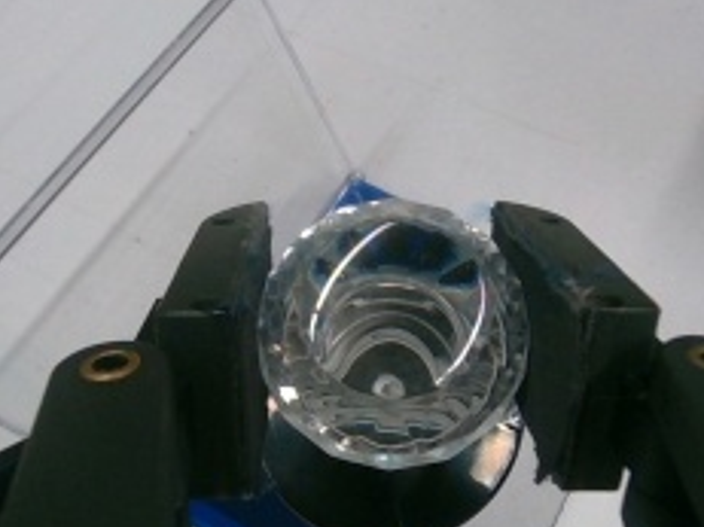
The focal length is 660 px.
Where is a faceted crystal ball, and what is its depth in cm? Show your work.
Pixel: (394, 309)
Opposite edges: (393, 202), (393, 467)
Size in the image = 467 − 202 = 265 px
Physical size ≈ 3.7 cm
Depth = focal length × physical size ÷ size in the image = 660 × 3.7 ÷ 265 = 9.2 cm
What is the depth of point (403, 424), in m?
0.09
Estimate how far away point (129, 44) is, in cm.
29.9
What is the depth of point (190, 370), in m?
0.08
